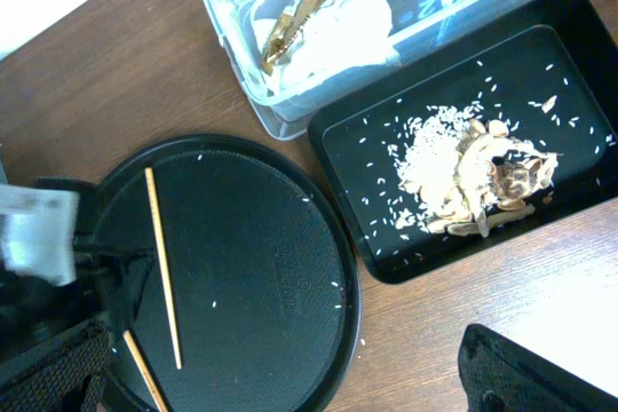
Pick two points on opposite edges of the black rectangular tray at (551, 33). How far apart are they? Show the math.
Physical size ≈ 19.6 cm
Edges: (448, 46), (526, 230)
Size in the image = √((526 - 448)² + (230 - 46)²) = 200 px
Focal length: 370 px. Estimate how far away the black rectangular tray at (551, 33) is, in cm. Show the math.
Distance from the camera = focal length · physical size / size in the image = 370 · 19.6 / 200 = 36.3 cm
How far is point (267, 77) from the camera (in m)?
0.400
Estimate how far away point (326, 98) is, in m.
0.393
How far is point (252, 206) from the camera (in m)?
0.423
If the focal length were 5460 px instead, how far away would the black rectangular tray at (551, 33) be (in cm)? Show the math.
Distance from the camera = focal length · physical size / size in the image = 5460 · 19.6 / 200 = 535.1 cm
